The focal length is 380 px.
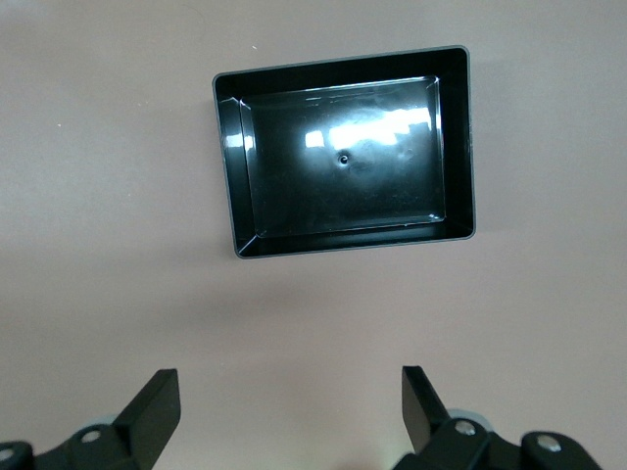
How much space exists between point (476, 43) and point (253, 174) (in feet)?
1.26

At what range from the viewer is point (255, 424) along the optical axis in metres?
0.67

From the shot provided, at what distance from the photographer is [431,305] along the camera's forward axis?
61.8 cm

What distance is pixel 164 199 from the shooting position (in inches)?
24.14

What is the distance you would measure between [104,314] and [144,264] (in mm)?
121

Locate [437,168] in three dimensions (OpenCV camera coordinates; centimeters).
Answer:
(18.7, -10.4, 58.2)

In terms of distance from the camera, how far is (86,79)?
587 millimetres

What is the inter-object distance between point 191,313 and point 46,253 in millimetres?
267

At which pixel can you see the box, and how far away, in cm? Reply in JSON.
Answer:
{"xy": [228, 177], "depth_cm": 52.3}

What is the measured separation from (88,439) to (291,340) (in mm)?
554

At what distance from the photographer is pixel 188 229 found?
620 mm

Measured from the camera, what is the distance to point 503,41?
54.4 centimetres

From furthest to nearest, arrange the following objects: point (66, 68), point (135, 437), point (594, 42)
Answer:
point (66, 68) > point (594, 42) > point (135, 437)

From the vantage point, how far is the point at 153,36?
0.57 meters

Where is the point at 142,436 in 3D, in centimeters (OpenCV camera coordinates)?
(-5.5, 6.3, 11.8)

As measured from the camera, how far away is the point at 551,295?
60.3cm

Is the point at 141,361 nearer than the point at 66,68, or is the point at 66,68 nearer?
the point at 66,68

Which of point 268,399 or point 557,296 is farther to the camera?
point 268,399
